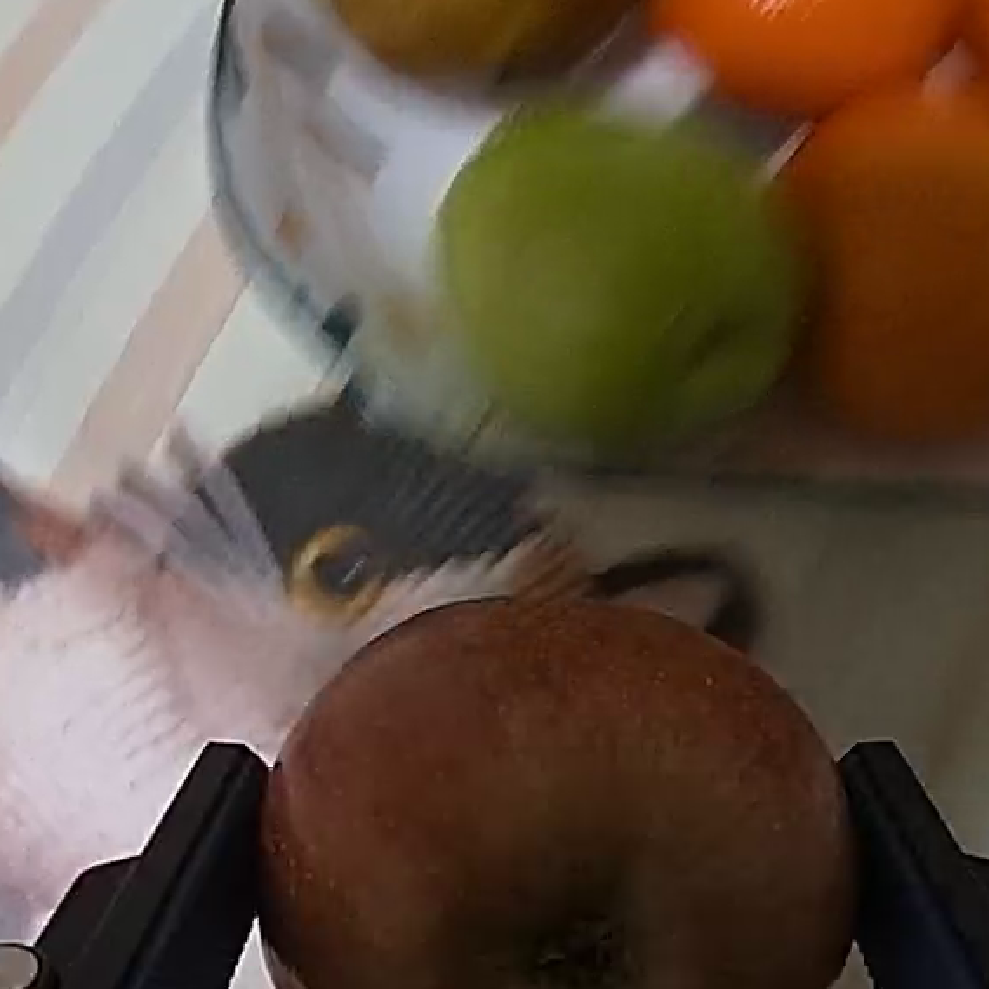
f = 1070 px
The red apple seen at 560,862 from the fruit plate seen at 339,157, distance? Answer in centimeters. 14.9cm
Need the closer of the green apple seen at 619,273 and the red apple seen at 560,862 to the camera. The red apple
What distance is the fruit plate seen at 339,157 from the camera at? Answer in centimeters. 19.3cm
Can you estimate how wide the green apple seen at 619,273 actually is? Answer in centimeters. 5.8cm
